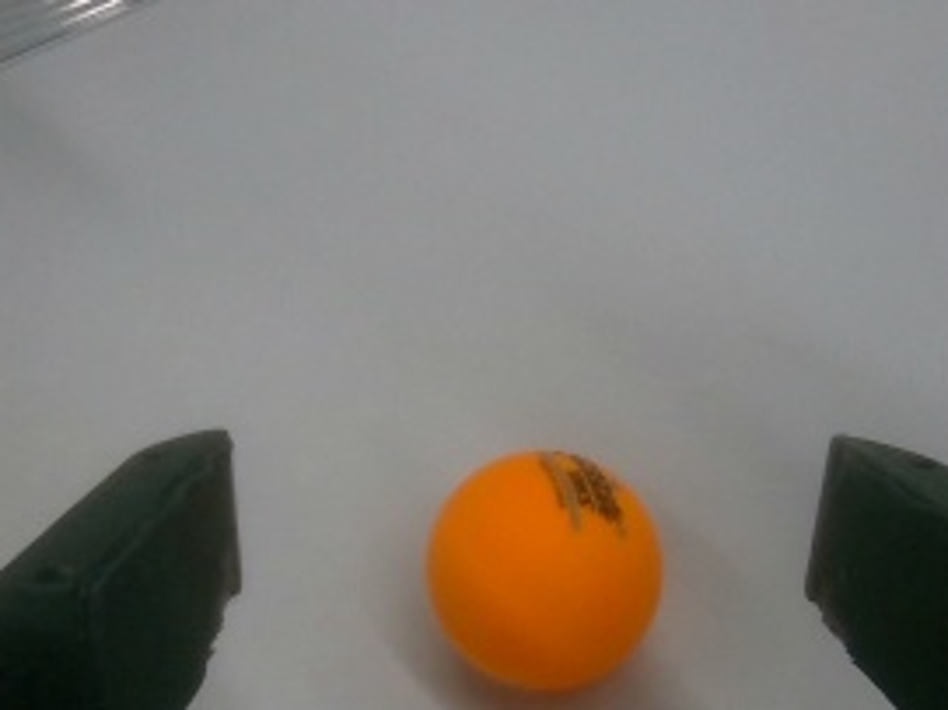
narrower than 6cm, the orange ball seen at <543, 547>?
Yes.
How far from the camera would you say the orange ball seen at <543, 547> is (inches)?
Looks like 4.5in.
